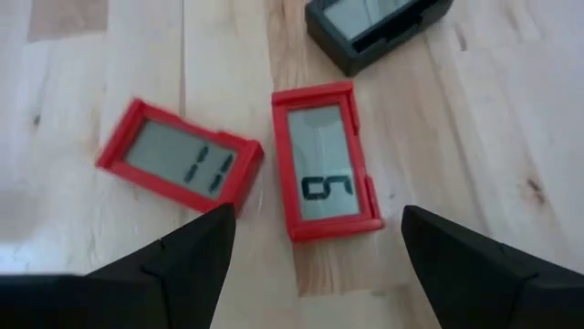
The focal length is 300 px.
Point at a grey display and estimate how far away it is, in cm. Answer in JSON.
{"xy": [185, 159], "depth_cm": 12.3}
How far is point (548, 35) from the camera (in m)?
0.139
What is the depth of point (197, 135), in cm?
12.6
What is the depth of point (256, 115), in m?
0.139
